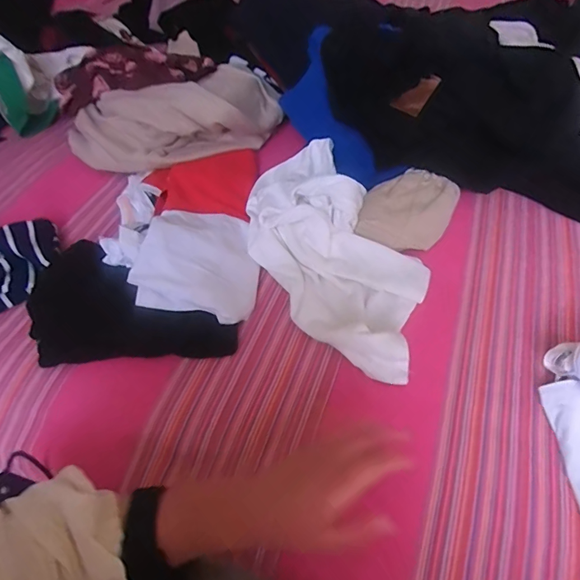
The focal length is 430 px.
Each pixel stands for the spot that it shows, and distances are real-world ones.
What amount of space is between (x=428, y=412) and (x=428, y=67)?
44.8 cm

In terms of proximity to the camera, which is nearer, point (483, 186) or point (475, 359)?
point (475, 359)

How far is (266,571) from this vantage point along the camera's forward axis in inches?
15.46

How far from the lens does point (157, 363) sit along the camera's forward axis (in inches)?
20.06

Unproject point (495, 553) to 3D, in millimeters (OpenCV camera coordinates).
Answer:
(180, 230, 375)

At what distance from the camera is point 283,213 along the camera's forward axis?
0.591 meters

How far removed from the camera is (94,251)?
22.49 inches

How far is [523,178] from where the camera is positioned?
2.070ft

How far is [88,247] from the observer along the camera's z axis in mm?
579

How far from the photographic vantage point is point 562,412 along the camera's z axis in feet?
1.412

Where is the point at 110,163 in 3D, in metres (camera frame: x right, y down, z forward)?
(-0.322, -0.226, 0.766)

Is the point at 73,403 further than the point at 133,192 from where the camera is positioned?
No

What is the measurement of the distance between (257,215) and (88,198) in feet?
0.977

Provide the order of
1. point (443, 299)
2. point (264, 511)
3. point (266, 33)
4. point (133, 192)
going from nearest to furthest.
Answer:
point (264, 511)
point (443, 299)
point (133, 192)
point (266, 33)

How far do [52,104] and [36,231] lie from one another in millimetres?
373

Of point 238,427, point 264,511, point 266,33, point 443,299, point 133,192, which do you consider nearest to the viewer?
point 264,511

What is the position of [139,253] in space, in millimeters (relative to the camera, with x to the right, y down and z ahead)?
(-180, -44, 510)

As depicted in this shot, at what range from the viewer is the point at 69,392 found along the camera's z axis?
1.584 ft

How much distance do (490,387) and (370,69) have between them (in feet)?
1.410

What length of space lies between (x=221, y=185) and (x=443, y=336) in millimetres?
404

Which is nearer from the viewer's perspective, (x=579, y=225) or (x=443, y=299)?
(x=443, y=299)

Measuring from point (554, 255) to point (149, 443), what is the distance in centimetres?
56.4

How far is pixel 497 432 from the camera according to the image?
1.429 feet
